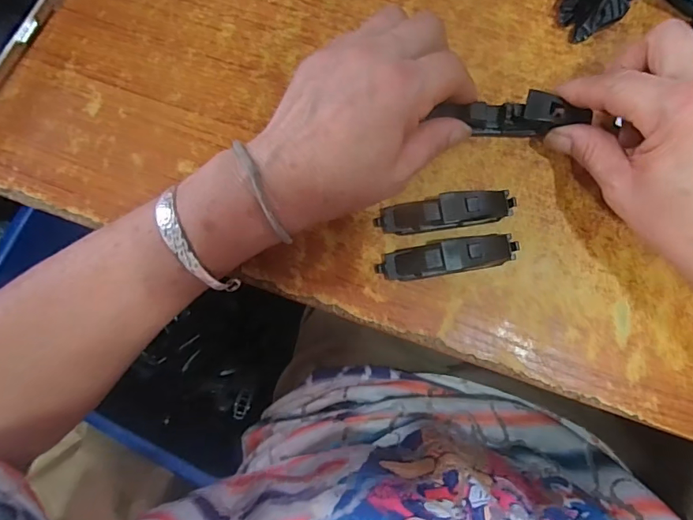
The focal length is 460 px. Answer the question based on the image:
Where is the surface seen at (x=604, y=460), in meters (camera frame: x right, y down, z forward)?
(0.186, 0.143, 0.325)

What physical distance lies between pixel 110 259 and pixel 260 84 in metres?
0.142

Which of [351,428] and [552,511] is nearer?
[552,511]

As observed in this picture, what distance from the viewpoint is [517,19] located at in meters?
0.285

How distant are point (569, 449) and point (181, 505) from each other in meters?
0.267

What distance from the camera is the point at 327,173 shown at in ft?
0.740

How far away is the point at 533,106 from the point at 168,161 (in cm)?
22.6

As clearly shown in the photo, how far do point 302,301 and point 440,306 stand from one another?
0.274 feet

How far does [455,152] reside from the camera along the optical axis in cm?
28.3

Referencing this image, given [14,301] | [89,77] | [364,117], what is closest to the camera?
[364,117]

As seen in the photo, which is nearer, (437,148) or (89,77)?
(437,148)

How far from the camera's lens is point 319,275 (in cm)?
28.6

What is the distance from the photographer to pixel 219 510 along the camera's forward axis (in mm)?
303

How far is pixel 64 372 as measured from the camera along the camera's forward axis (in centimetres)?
24.6

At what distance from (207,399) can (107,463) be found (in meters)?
0.128

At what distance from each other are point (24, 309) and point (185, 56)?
0.177m

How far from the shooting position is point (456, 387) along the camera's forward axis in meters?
0.408

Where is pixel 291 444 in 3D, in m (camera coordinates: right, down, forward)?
(-0.042, 0.150, 0.397)

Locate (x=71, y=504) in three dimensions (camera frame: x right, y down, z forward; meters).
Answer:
(-0.302, 0.269, 0.567)

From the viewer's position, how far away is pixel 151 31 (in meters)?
0.311

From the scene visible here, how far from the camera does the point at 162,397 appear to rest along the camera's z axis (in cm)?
64.0

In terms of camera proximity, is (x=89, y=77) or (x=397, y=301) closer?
(x=397, y=301)

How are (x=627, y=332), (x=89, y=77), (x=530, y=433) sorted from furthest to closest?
(x=530, y=433) → (x=89, y=77) → (x=627, y=332)
